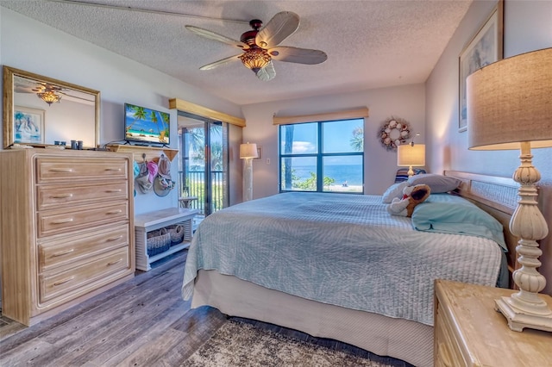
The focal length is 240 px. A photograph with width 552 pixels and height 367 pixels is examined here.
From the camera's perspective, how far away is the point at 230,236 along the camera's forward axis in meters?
1.78

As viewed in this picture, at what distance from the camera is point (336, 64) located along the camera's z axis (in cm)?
316

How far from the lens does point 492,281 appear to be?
3.75 feet

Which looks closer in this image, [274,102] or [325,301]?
[325,301]

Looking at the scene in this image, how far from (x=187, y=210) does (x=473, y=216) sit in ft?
10.4

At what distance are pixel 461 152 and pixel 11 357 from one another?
3700mm

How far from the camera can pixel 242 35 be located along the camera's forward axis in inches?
85.1

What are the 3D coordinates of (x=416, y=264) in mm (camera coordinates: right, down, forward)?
(737, 429, 1280)

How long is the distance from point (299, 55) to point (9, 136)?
8.43 feet

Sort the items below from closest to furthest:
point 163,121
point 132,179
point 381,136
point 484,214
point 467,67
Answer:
point 484,214 < point 467,67 < point 132,179 < point 163,121 < point 381,136

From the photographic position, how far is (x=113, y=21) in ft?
7.29

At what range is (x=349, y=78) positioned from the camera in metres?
3.72

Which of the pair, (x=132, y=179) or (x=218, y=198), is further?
(x=218, y=198)

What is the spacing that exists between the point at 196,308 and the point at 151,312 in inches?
13.6

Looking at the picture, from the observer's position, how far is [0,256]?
1.98 metres

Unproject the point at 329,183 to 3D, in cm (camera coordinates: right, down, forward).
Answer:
(106, -1, 478)

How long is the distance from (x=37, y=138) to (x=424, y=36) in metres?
3.86

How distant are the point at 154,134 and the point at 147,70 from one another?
2.86ft

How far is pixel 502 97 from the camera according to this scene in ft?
2.42

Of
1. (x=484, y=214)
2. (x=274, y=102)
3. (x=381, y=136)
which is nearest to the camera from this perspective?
(x=484, y=214)

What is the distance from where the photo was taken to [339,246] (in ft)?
4.76

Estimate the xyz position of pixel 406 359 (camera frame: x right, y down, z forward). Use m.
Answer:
(0.73, 0.98, 1.35)
